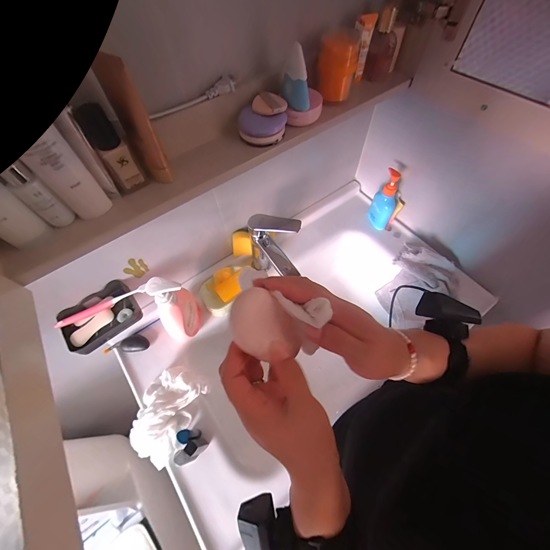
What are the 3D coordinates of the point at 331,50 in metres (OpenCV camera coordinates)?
(0.087, -0.346, 0.410)

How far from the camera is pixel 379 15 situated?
0.425m

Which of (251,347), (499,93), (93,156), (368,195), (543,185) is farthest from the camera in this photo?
(368,195)

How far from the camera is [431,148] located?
582 millimetres

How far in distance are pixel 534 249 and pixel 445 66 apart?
0.406 meters

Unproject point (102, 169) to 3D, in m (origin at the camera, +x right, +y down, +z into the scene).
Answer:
(-0.217, -0.133, 0.334)

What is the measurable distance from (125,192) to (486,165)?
2.078 feet

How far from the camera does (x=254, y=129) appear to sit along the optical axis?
0.395 m

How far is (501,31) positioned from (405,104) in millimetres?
182

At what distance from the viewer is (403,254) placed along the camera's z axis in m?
0.706

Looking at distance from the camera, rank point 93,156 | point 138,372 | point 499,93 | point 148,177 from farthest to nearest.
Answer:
1. point 138,372
2. point 499,93
3. point 148,177
4. point 93,156

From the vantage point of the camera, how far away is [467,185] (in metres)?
0.567

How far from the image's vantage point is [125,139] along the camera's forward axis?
1.112 feet

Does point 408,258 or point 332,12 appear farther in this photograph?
point 408,258

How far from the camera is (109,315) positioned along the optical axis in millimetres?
520

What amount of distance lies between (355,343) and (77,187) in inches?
14.26

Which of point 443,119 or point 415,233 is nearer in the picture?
point 443,119

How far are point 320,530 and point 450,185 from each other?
0.661 meters

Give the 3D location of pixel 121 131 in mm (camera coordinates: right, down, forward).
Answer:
(-192, -180, 333)

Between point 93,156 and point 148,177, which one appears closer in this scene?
point 93,156

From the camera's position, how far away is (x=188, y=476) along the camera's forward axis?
0.490m

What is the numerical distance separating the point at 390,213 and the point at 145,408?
0.762 m

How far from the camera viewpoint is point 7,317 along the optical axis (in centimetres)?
26.5
